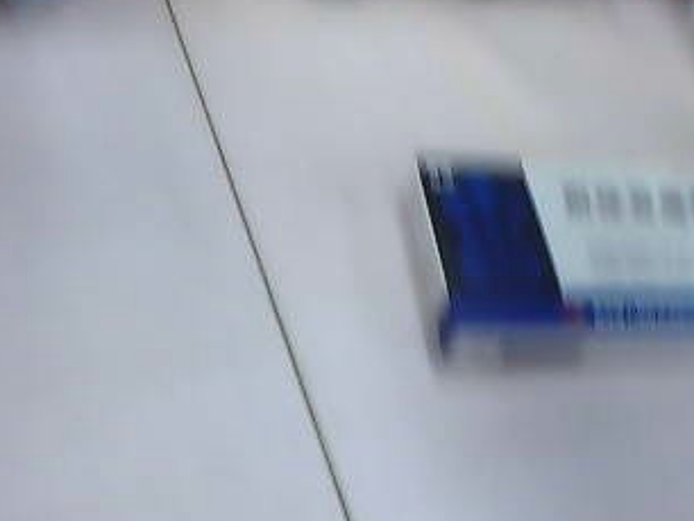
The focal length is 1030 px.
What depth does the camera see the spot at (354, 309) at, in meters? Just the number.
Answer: 0.453
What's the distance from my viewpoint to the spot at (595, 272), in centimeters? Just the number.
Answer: 46.5
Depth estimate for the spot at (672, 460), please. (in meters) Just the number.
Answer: 0.441
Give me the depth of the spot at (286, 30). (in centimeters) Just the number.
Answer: 54.8
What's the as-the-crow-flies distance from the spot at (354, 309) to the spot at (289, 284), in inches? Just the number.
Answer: 1.2
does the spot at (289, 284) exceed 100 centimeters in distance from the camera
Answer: No
